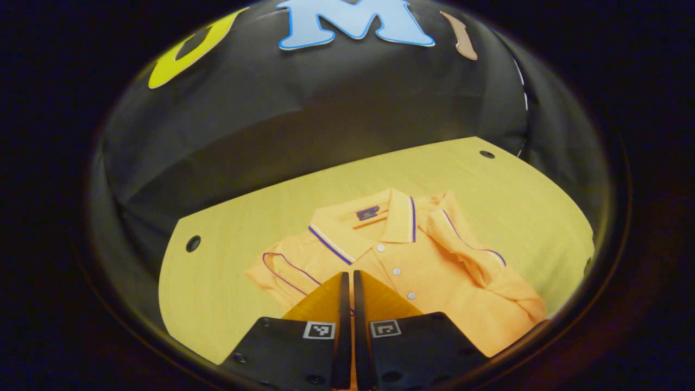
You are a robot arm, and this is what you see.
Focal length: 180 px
1. Is point (478, 165) farther from the camera than point (381, 253), or is it the other way around?
point (478, 165)
2. Tell me the distance between point (381, 253) and point (376, 148). Roughly is fine.
14in
3. From point (329, 79), how far is point (267, 207)? Roughly is fine.
14in
4. From where this photo was taken, how far away is point (267, 207)? Roughly is fine.
14in
5. Estimate depth: point (329, 79). Roughly is fine.
12in
